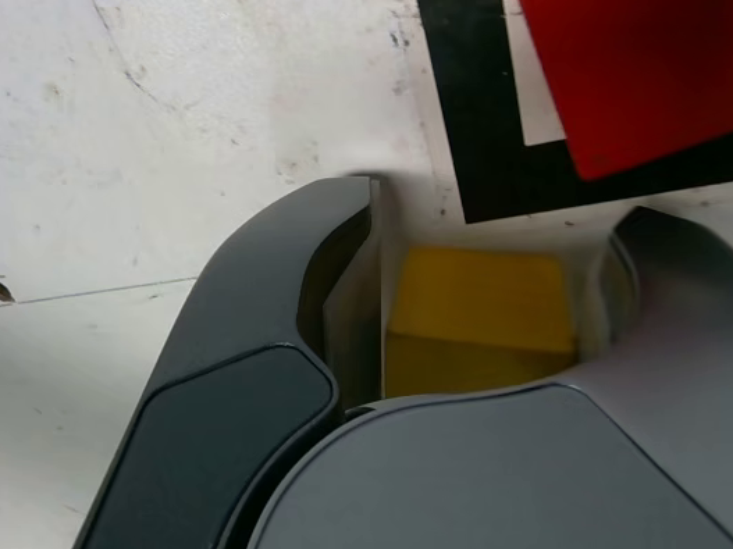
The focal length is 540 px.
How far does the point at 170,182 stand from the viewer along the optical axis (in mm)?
154

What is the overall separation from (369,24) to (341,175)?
3.8cm

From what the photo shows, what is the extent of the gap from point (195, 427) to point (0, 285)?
0.534ft

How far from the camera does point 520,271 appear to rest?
0.136 m

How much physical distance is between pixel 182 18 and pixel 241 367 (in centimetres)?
9.7

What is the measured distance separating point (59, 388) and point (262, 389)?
179 mm

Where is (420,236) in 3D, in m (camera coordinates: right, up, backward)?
(0.015, 0.010, -0.147)

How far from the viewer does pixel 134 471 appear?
6.5 centimetres

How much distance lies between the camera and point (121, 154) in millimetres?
152

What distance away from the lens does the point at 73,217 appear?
16.7cm

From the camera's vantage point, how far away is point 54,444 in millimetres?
232

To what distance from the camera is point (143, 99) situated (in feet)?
0.466

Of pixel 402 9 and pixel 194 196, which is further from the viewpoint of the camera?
pixel 194 196

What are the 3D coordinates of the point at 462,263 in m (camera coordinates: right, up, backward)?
(0.025, 0.003, -0.140)

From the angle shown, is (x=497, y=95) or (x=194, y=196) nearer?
(x=497, y=95)

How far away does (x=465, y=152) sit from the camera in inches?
5.24

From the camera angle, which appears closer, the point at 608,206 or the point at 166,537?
the point at 166,537
